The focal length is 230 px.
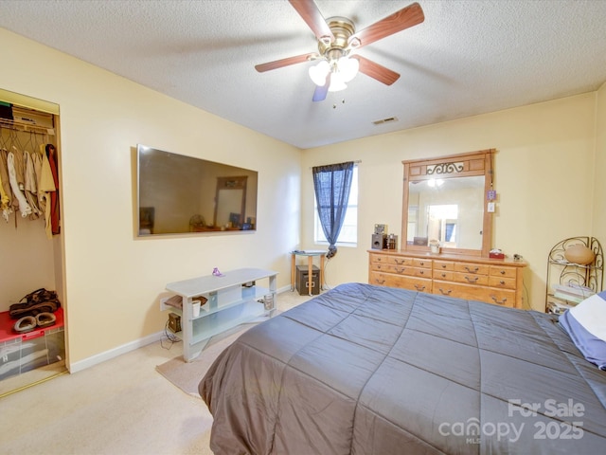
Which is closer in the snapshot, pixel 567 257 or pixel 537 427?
pixel 537 427

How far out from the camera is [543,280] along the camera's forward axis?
2613 mm

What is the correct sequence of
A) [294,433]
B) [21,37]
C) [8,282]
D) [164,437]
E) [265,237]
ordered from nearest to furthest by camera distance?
[294,433], [164,437], [21,37], [8,282], [265,237]

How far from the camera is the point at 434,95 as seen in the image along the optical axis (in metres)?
2.46

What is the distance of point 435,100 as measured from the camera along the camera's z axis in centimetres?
258

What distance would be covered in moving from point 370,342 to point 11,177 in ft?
10.2

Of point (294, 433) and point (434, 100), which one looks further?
point (434, 100)

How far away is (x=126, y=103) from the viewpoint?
2.26m

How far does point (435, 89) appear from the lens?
7.73ft

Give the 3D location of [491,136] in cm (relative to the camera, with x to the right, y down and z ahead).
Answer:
(230, -111, 285)

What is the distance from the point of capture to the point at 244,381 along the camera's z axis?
4.00ft

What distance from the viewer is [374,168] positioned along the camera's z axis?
3.71 meters

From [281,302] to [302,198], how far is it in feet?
6.44

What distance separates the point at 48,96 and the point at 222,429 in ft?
8.89

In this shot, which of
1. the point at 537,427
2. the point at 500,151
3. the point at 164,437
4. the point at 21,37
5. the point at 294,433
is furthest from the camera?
the point at 500,151

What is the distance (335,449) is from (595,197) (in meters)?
3.35

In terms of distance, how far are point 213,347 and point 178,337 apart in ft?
1.47

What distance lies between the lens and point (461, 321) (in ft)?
4.85

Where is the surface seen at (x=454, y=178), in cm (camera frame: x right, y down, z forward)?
(199, -64, 309)

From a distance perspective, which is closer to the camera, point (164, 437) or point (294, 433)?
point (294, 433)

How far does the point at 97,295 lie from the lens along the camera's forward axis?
84.0 inches

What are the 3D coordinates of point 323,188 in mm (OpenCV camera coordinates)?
(362, -700, 4168)

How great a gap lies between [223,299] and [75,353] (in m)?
1.27
